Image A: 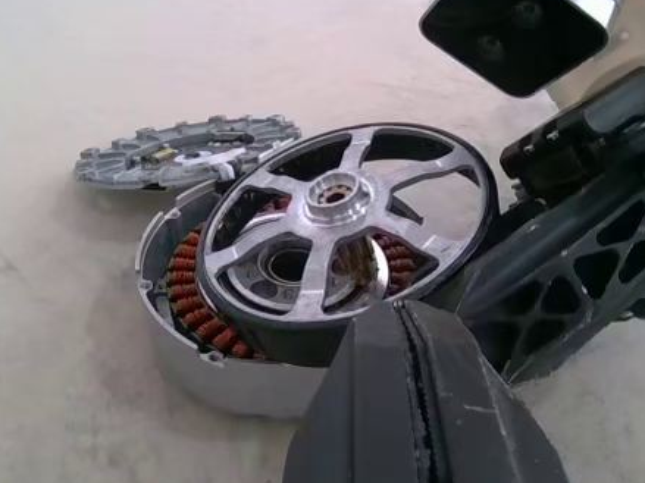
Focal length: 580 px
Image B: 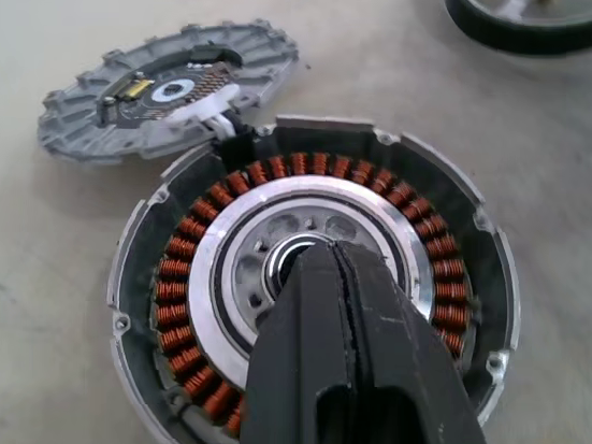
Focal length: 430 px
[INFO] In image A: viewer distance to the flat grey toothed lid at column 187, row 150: 23.5 cm
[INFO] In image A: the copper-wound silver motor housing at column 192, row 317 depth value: 15.4 cm
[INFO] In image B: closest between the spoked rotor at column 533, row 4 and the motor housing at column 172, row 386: The motor housing
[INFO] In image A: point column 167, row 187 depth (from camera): 22.5 cm
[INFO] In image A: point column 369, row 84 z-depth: 32.5 cm
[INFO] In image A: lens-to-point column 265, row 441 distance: 15.7 cm
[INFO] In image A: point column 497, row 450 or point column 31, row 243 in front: Point column 497, row 450
